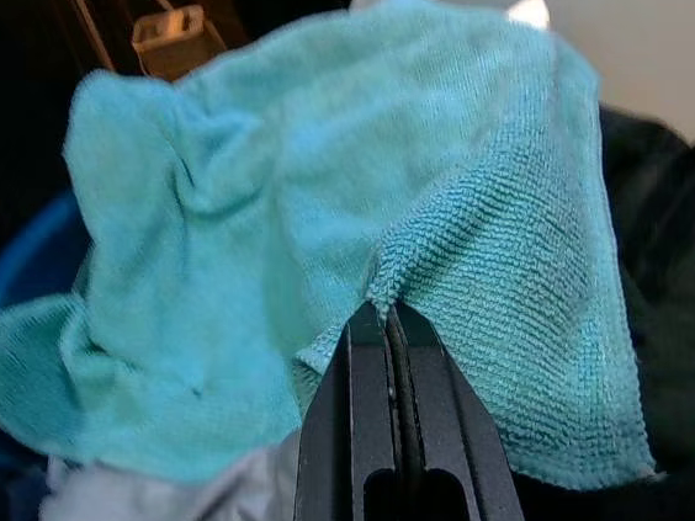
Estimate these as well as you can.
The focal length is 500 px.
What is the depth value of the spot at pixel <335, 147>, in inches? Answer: 7.0 in
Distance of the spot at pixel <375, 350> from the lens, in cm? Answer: 9.3 cm
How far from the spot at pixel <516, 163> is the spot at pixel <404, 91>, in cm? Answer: 6.7 cm
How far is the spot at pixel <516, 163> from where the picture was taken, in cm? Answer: 12.6 cm
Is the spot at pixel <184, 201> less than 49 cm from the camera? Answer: yes
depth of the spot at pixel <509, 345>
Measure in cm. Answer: 10.9 cm
